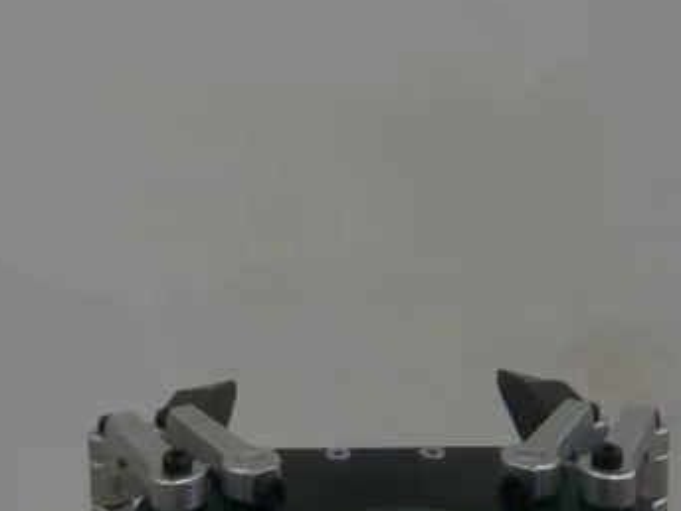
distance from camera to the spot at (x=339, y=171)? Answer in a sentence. The spot at (x=339, y=171) appears at a camera distance of 21.5 in.
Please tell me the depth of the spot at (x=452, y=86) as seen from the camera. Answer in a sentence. The camera sees the spot at (x=452, y=86) at a depth of 21.1 in.
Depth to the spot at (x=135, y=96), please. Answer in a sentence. Along the camera's viewing axis, the spot at (x=135, y=96) is 22.2 in out.
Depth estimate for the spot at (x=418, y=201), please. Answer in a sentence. In camera coordinates, the spot at (x=418, y=201) has a depth of 21.3 in.
